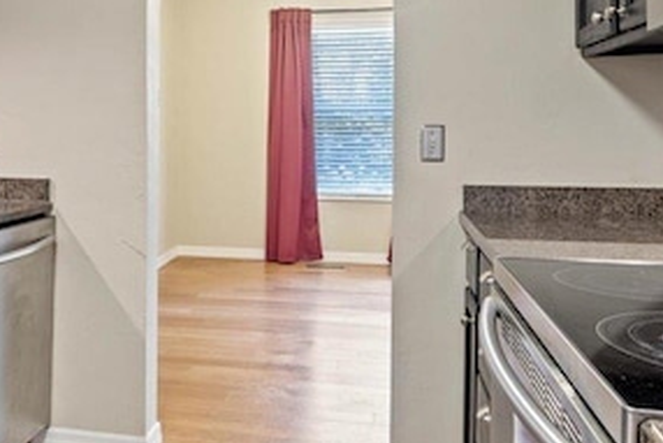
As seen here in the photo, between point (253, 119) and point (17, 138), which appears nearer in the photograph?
point (17, 138)

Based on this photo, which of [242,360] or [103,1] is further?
[242,360]

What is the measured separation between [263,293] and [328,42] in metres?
2.29

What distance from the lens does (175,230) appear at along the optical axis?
629 cm

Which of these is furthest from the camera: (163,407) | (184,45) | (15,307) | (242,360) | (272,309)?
(184,45)

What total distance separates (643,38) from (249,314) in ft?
10.3

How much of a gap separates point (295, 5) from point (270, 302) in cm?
263

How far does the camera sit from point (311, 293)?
5097 mm

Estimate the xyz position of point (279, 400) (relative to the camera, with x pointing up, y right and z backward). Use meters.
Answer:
(-0.73, -0.23, -3.15)

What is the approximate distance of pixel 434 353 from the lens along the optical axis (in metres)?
2.46

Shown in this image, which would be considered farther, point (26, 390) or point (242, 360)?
point (242, 360)

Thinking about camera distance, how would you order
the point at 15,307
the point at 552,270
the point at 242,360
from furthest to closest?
the point at 242,360 → the point at 15,307 → the point at 552,270

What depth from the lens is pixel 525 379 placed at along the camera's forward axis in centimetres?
118

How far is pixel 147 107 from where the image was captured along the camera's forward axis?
2478mm

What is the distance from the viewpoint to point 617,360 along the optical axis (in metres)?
0.92

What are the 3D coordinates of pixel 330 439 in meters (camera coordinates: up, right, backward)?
(-0.79, -0.02, -2.81)

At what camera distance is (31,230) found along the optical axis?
2.37 meters

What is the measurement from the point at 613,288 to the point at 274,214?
488 cm

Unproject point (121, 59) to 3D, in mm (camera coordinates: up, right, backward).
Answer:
(568, -737, -2445)

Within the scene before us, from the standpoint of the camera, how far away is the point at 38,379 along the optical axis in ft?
8.16

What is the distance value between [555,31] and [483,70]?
243 millimetres

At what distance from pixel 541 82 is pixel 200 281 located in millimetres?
3539

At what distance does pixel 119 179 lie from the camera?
8.21 feet
